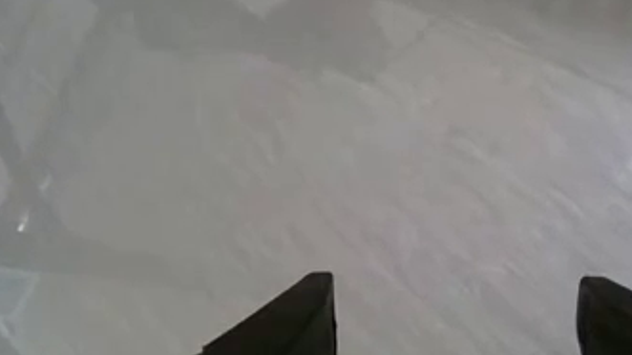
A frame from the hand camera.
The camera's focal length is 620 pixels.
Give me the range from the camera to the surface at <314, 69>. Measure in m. 0.316
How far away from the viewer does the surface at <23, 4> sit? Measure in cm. 51.6
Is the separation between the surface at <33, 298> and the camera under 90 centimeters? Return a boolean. true
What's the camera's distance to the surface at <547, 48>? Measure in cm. 24.1
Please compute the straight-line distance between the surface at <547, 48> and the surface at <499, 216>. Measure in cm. 7.1
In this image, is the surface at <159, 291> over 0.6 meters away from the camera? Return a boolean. false
